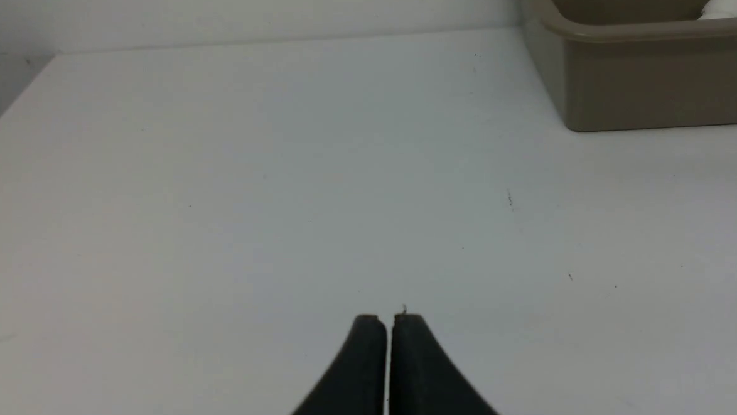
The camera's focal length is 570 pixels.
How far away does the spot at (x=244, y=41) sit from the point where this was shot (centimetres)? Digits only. 56
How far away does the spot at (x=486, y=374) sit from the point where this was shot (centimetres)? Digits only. 27
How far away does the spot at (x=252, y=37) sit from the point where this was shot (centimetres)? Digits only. 56
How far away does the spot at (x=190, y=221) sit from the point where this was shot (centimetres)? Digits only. 37
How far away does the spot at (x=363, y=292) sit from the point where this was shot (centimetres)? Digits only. 31
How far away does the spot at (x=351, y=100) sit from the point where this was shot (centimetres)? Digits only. 47
